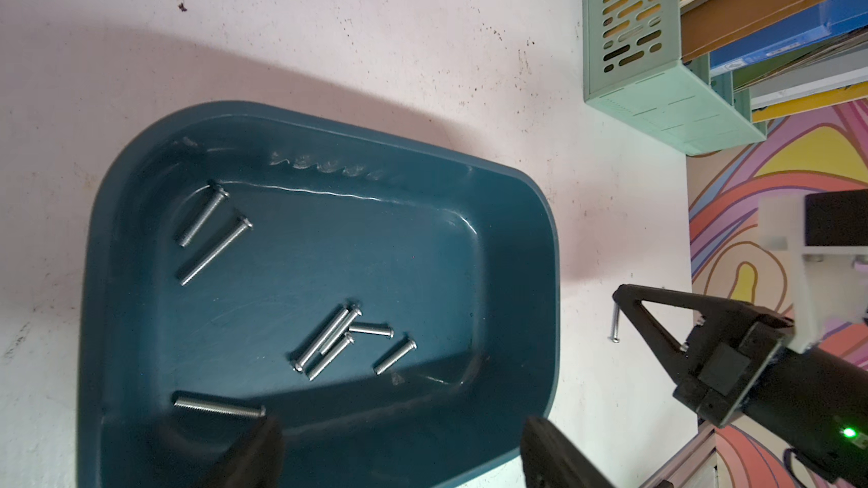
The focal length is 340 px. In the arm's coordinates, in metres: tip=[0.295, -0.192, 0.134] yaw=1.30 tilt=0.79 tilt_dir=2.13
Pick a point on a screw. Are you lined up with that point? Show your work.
Screw: at (242, 224)
Spot straight below the gripper: (280, 354)
Gap right in the image ≈ -0.023 m
Gap up in the image ≈ 0.066 m
Image right, in the arm's axes = (cos(yaw), sin(yaw)) = (cos(1.30), sin(1.30)) = (0.267, 0.964)
Image up, in the arm's axes = (-sin(yaw), cos(yaw)) = (-0.964, 0.267)
Move = gap right × image right + gap up × image up = -0.023 × (0.267, 0.964) + 0.066 × (-0.964, 0.267) = (-0.070, -0.005) m
Target = tip + move = (0.295, -0.192) + (-0.070, -0.005) = (0.225, -0.197) m
Distance to move = √((-0.070)² + (-0.005)²) = 0.070 m
Lined up (within 0.02 m)? 0.070 ≥ 0.02, so no
